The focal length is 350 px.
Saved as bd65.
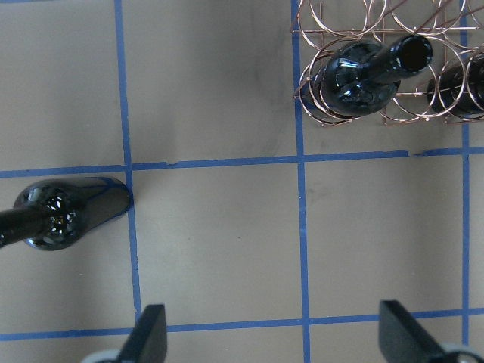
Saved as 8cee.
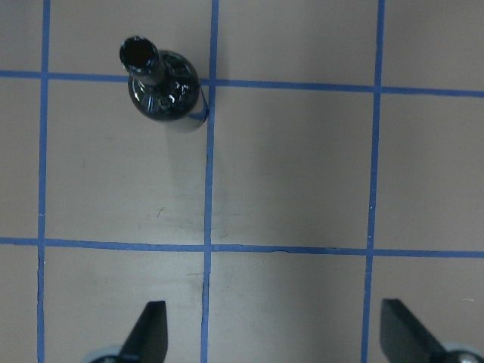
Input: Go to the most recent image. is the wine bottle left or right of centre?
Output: Left
